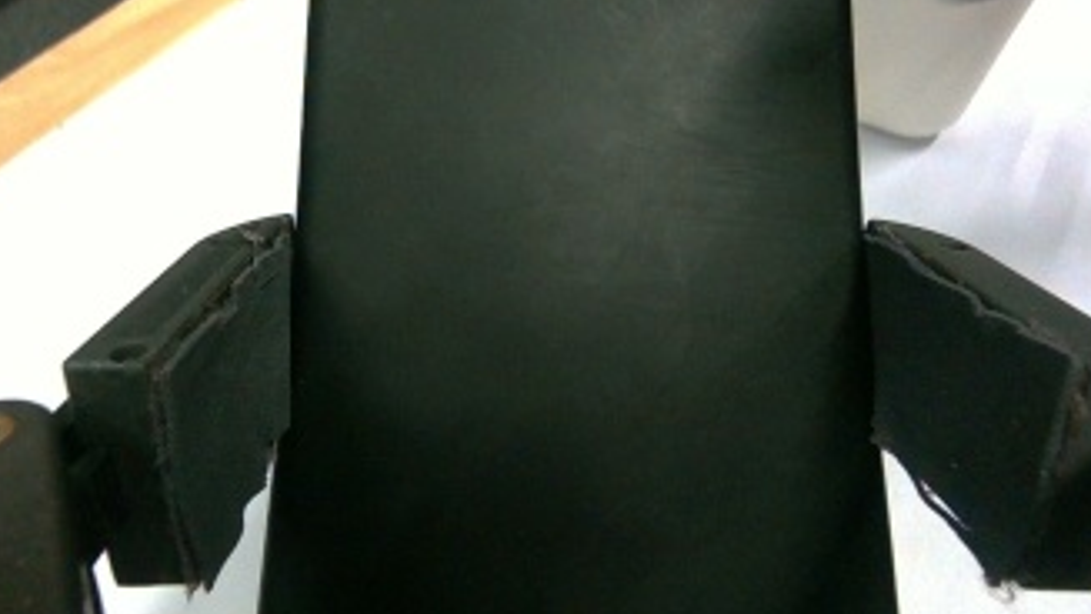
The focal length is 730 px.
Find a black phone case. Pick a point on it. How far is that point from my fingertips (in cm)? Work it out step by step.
Where the fingertips would meet: at (568, 285), depth ≈ 11.4 cm
Black phone case: at (578, 462), depth ≈ 8.1 cm
Forward = object depth − fingertip depth = 8.1 − 11.4 = -3.3 cm
Right of the fingertips ≈ -0.2 cm
Down from the fingertips ≈ 1.8 cm
Distance = √(forward² + right² + down²) = √((-3.3)² + (-0.2)² + 1.8²) = 3.8 cm
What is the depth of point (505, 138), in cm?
8.6
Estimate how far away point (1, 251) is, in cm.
30.1
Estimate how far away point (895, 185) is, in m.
0.281
